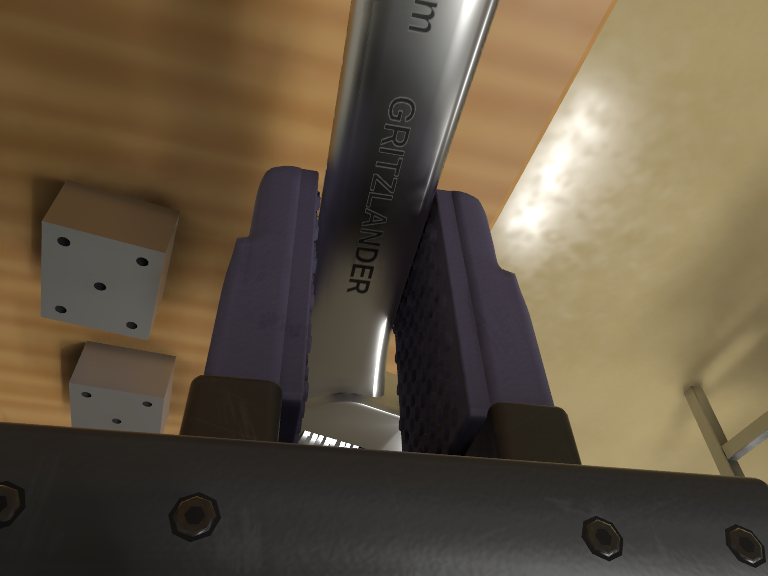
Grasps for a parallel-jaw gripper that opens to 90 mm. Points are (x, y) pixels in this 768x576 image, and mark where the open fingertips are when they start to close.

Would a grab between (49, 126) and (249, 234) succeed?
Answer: No

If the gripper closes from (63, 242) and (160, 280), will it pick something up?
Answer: No

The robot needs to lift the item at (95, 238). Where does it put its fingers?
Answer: [[25, 231], [197, 274]]

